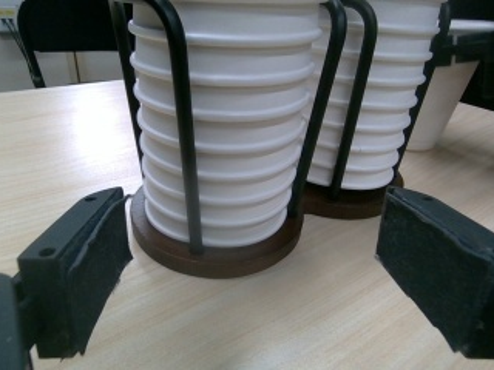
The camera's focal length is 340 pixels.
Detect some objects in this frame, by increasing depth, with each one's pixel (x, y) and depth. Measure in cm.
white plastic cup: [247, 23], 12.0 cm
white plastic cup: [209, 65], 12.7 cm
white plastic cup: [250, 104], 13.6 cm
white plastic cup: [210, 136], 14.4 cm
white plastic cup: [223, 165], 15.1 cm
white plastic cup: [246, 190], 16.0 cm
white plastic cup: [213, 215], 16.6 cm
white plastic cup: [244, 235], 17.5 cm
white plastic cup: [389, 40], 17.6 cm
white plastic cup: [405, 70], 18.6 cm
white plastic cup: [375, 91], 18.8 cm
white plastic cup: [371, 117], 19.6 cm
white plastic cup: [385, 154], 21.2 cm
white plastic cup: [320, 176], 22.1 cm
black chair: [43, 25], 86.1 cm

